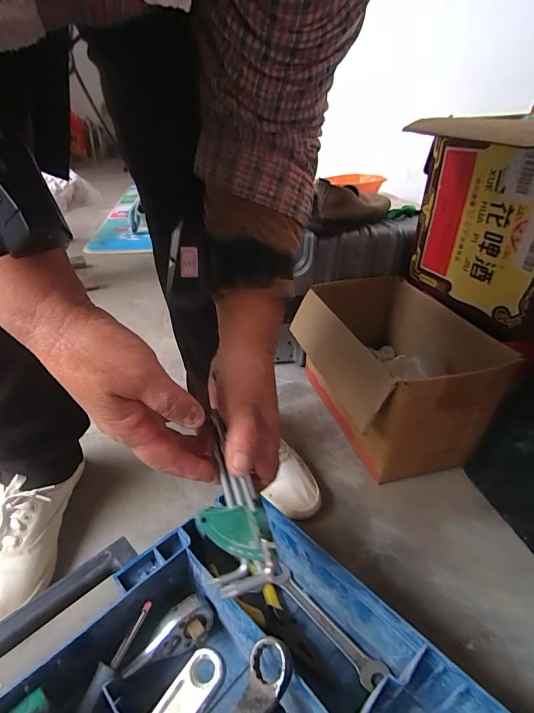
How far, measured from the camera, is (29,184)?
0.19 m

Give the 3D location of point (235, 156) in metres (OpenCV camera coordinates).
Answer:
(-0.027, -0.158, 0.303)

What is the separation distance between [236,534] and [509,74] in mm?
886

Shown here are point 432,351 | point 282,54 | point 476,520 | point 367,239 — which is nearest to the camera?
point 282,54

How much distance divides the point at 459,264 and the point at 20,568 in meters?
0.71

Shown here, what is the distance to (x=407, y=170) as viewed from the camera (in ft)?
3.34

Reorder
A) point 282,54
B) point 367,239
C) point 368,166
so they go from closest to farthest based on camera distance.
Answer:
point 282,54, point 367,239, point 368,166

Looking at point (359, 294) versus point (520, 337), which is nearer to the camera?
point (520, 337)

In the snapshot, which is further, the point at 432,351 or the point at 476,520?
the point at 432,351

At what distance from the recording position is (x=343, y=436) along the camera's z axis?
642 millimetres

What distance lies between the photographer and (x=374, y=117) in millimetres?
1059

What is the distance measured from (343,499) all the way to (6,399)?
0.44m

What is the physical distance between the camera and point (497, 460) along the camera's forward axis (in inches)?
20.76

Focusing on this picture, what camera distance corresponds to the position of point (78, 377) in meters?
0.21

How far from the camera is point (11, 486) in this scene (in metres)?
0.42

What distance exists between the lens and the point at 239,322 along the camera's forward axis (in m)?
0.30

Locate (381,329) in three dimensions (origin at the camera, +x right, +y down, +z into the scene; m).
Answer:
(0.224, -0.050, 0.764)

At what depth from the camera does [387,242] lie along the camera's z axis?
2.361ft

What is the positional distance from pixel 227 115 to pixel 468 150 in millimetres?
414

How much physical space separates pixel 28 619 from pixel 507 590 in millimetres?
507

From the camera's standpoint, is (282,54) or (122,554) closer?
(282,54)

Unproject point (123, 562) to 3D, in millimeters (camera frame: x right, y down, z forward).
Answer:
(-148, 211, 365)

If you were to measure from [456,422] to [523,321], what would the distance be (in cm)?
15.8
